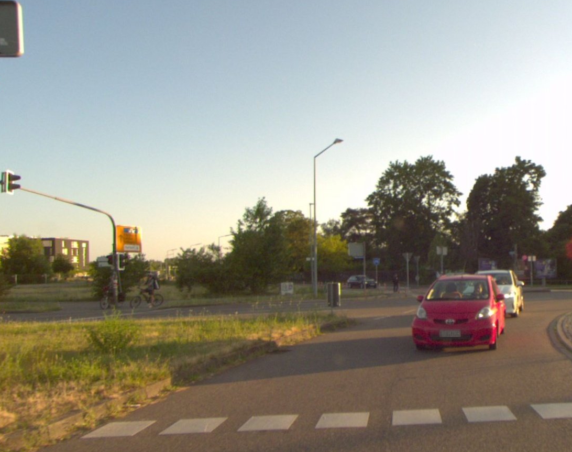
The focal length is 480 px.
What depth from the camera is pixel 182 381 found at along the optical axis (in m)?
7.62

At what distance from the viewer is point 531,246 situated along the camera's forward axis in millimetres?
55544

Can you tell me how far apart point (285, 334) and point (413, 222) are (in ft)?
223

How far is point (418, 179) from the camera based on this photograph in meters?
70.0

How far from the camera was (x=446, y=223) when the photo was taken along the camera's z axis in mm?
75259

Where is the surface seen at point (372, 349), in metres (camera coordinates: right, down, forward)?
(1.87, 2.64, 10.01)

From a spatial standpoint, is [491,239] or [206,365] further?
[491,239]

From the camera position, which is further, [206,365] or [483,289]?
[483,289]

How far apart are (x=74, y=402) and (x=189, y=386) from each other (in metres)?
1.53

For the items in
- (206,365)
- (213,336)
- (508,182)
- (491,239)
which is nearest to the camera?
(206,365)

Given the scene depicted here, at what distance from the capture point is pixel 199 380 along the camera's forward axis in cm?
785

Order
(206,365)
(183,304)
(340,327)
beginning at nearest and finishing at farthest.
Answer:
(206,365) → (340,327) → (183,304)

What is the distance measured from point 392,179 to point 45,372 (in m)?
71.5

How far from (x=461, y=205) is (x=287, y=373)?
72410 millimetres

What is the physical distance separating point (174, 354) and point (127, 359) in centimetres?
148

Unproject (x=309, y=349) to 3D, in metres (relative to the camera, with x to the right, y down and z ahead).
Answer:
(0.57, 2.72, 10.72)

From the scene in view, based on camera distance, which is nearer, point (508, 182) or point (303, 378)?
point (303, 378)

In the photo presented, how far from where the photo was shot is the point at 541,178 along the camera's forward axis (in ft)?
168

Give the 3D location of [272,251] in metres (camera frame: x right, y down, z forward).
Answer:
(-0.68, 1.99, 38.91)

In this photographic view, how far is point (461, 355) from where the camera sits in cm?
853

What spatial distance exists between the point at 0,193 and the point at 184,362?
18.3 metres

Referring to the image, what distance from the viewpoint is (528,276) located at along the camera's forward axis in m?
55.2

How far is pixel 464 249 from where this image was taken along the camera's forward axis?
184 ft
